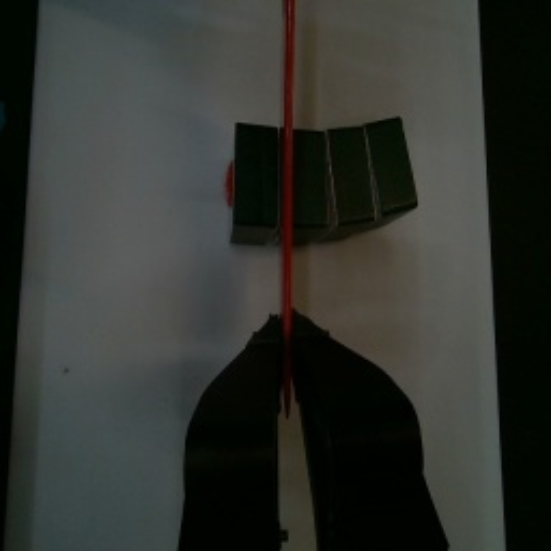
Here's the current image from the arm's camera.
1. At what distance from the camera does point (x=119, y=338) appear?
6.6 inches
2. Give the depth of point (x=67, y=156) relative to the camera.
6.8 inches
3. Camera distance of point (x=18, y=483)?
6.1 inches
4. What's the depth of point (x=39, y=295) in this frame?
6.5 inches
5. Compute the norm of the vector from point (x=349, y=250) to point (x=278, y=112).
2.8 inches
6. Please tell me the depth of point (x=308, y=278) as seen from the camera.
7.2 inches
7. How much distance separates the camera from point (x=278, y=112)?
7.5 inches
